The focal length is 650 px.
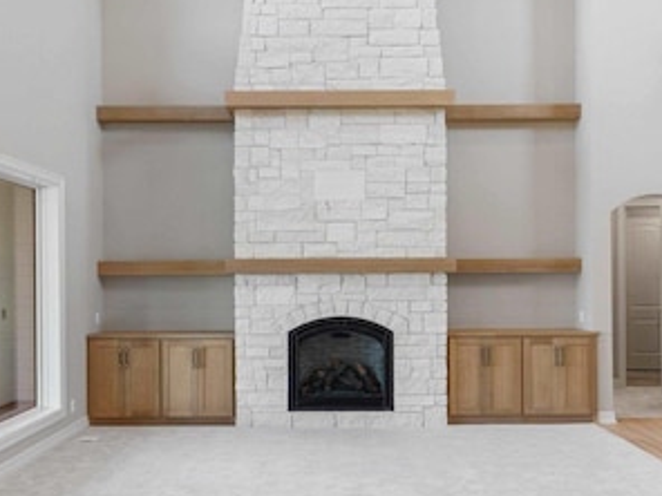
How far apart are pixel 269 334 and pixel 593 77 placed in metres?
4.23

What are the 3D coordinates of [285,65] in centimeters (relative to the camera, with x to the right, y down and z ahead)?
(-47, -184, 665)

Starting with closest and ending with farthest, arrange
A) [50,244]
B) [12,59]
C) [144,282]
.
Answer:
[12,59]
[50,244]
[144,282]

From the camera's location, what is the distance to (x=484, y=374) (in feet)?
21.3

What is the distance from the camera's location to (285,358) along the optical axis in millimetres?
6484

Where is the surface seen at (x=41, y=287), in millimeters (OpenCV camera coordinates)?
(-2637, 362, 5876)

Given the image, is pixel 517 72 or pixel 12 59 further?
pixel 517 72

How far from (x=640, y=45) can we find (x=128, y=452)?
249 inches

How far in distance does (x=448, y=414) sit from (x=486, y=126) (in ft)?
10.2

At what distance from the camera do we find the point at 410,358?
21.3 feet

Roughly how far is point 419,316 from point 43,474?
12.0ft

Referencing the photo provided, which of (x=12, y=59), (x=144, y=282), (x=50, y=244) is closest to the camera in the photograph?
(x=12, y=59)

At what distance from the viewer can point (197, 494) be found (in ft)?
14.0

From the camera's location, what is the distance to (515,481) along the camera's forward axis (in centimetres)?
457

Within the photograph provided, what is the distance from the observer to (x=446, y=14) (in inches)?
283

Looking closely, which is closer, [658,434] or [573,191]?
[658,434]

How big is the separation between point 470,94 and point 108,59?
3968mm

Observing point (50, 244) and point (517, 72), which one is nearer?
point (50, 244)

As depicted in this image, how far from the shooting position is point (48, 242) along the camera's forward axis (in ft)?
19.4

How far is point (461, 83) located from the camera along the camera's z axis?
719 centimetres

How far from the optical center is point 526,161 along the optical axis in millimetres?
7144

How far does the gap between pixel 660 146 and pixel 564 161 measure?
0.93m

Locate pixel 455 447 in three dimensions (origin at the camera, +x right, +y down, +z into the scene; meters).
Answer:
(1.06, 1.73, 5.55)
